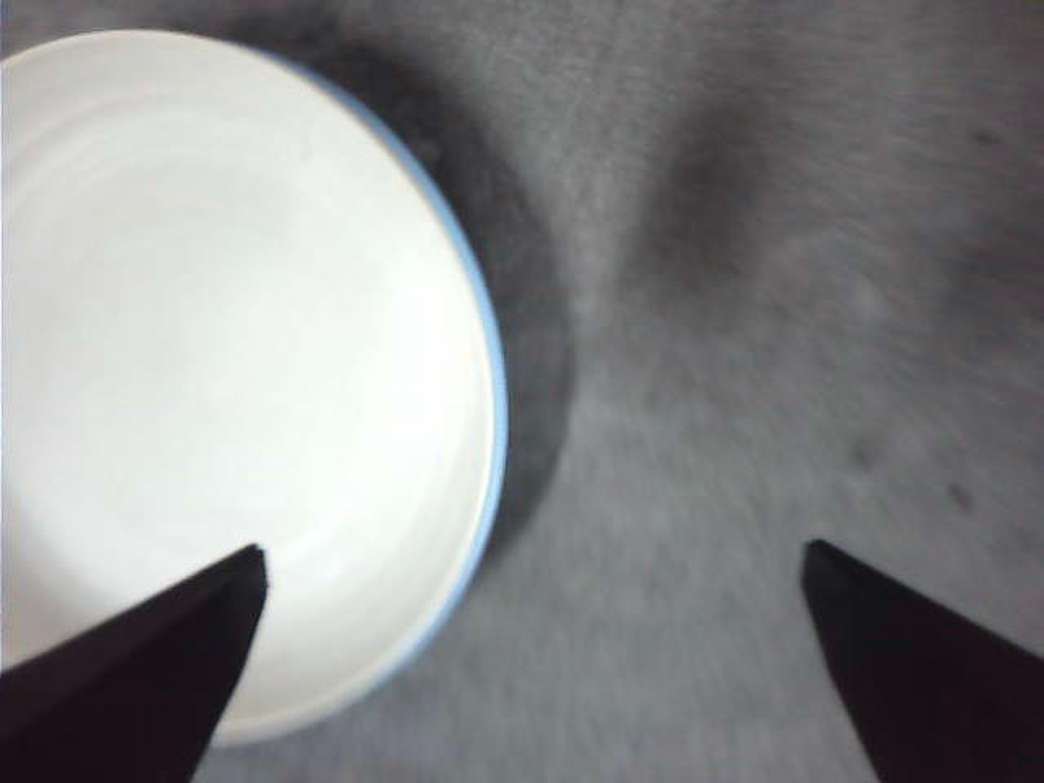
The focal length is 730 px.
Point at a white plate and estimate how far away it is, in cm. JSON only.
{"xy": [211, 358], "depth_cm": 22.5}
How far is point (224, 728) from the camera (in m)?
0.213
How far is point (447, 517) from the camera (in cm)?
20.3
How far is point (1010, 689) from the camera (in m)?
0.077
